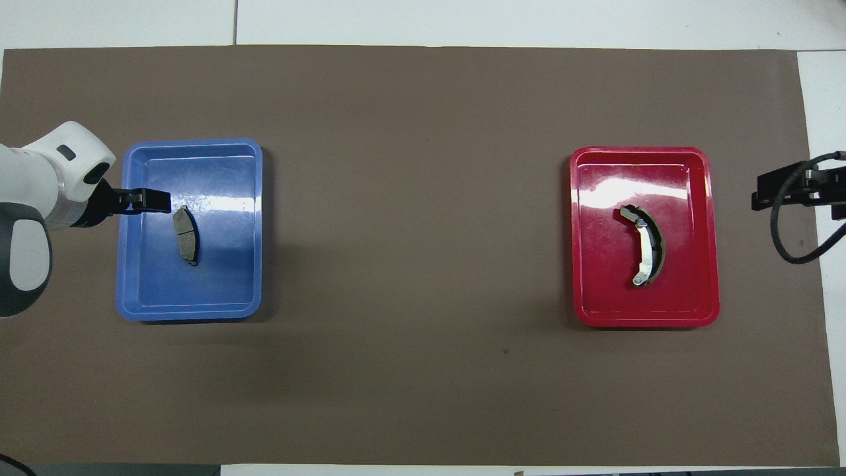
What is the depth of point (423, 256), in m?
0.853
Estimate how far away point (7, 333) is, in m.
0.841
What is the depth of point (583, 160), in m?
0.858
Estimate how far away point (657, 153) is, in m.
0.849
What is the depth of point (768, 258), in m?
0.842
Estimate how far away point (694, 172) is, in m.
0.858
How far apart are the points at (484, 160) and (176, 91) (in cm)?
61.9
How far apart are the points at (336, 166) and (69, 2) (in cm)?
65.2
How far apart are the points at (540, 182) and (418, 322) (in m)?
0.357
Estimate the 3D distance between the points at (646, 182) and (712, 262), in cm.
18.6
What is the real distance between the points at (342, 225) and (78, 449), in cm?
61.7
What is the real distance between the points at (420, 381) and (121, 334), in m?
0.560
